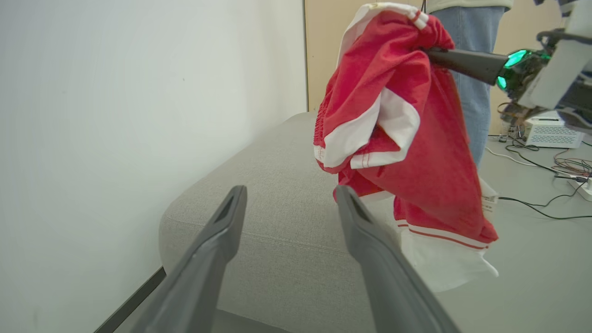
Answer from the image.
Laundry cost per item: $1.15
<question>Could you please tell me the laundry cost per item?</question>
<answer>The laundry cost per item is $1.15.</answer>
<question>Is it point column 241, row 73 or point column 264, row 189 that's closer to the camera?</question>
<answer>point column 264, row 189</answer>
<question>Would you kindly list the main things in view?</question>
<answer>Garment, grey cushioned seat, gripper fingers, robot arm, cables, wall, person's leg</answer>
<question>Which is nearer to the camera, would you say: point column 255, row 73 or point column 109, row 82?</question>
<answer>point column 109, row 82</answer>
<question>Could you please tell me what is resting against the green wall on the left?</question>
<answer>The wall is white; a grey cushioned seat.</answer>
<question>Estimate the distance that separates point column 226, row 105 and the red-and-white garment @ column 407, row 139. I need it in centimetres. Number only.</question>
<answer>92.8</answer>
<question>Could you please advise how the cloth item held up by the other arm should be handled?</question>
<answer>Grip it gently by a fold and move it slowly so that it doesn't snag or slip.</answer>
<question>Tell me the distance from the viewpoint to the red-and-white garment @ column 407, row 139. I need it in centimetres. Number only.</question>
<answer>21.5</answer>
